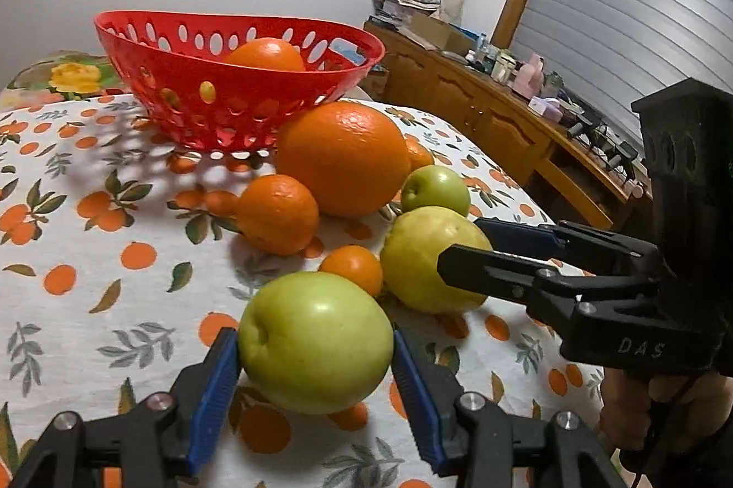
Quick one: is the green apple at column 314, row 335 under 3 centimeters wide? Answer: No.
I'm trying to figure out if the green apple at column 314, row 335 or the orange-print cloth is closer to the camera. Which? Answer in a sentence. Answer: The nearer to the camera, of the green apple at column 314, row 335 and the orange-print cloth, is the green apple.
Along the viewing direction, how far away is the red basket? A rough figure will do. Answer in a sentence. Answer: The z-distance from the camera to the red basket is 19 centimeters.
